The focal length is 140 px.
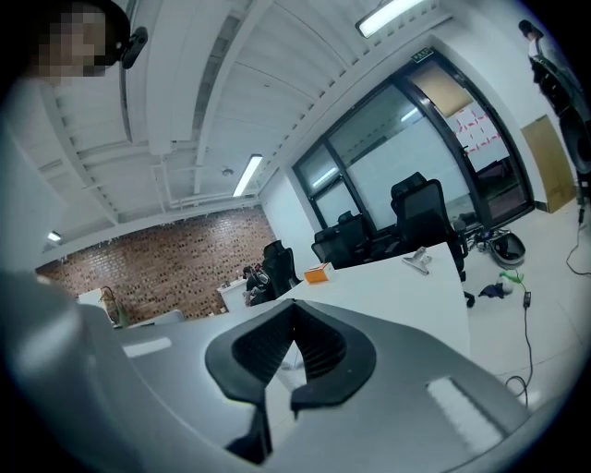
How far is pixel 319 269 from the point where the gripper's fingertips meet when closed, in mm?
637

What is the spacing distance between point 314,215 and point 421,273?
250.3 centimetres

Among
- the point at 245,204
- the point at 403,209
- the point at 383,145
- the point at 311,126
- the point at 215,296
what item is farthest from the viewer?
the point at 245,204

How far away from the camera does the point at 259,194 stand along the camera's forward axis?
363.2cm

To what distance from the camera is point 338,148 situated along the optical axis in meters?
2.206

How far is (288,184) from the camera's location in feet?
9.159

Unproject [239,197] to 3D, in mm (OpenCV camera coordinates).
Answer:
(-1430, -853, 3360)

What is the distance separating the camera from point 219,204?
294.8cm

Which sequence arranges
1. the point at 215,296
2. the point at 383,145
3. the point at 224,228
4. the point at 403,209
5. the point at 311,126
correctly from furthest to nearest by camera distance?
the point at 224,228 > the point at 215,296 > the point at 311,126 > the point at 383,145 > the point at 403,209

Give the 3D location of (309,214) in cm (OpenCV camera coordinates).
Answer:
(27.8, -31.4, 272.3)

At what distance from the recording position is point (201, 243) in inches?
99.82

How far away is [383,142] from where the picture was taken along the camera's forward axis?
5.514 feet

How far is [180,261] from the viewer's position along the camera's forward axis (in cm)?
217.5

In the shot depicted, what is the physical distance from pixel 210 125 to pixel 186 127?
32.0 centimetres

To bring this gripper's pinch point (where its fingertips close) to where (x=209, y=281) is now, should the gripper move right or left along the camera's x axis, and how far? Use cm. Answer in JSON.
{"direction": "left", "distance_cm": 168.9}

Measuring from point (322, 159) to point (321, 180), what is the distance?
41.0cm

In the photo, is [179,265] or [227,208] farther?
[227,208]

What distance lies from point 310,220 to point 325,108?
1.950 meters

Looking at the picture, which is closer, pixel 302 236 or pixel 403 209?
pixel 403 209

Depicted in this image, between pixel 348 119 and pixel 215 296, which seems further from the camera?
pixel 215 296

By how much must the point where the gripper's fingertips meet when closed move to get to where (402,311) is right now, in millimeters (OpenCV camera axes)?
(251, 133, 140)

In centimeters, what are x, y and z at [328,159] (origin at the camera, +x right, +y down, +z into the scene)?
(60.5, -132.7, 239.3)

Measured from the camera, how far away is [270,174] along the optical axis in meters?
2.990

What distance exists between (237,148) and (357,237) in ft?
8.136

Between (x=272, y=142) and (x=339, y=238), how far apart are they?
81.83 inches

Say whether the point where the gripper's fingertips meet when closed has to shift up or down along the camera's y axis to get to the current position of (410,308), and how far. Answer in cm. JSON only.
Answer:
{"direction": "down", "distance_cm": 12.4}

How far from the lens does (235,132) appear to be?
1.749m
